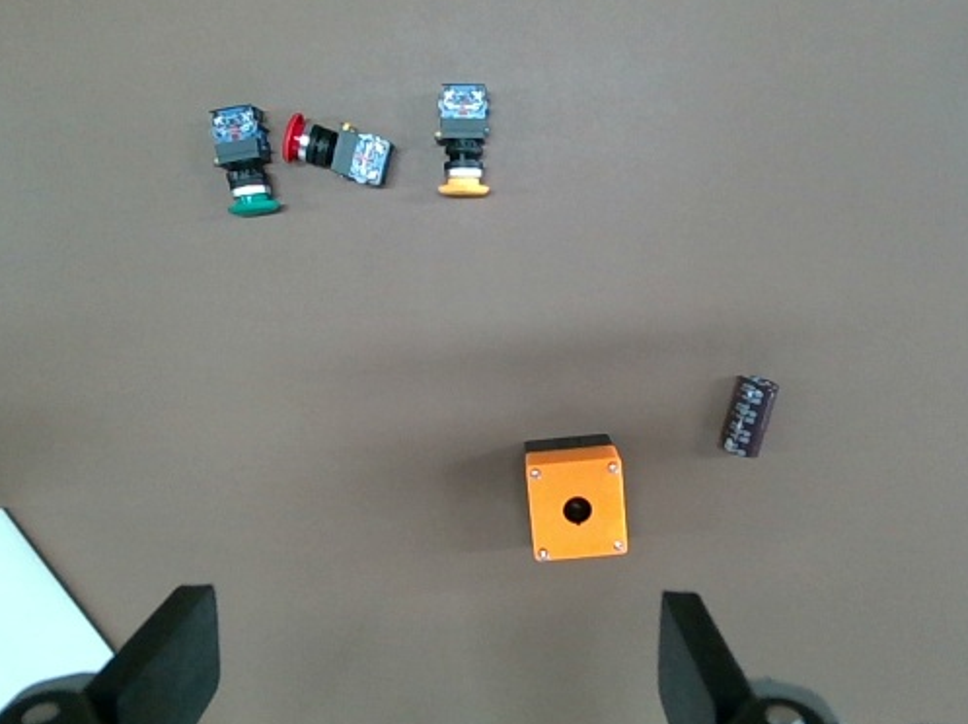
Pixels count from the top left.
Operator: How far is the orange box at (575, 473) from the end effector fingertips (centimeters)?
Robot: 41.4 centimeters.
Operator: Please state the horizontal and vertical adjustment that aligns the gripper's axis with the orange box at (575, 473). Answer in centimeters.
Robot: Right 7.5 centimeters, down 9.1 centimeters.
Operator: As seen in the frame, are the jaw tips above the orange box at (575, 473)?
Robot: No.
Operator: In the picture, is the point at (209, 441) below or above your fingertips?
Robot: Above.
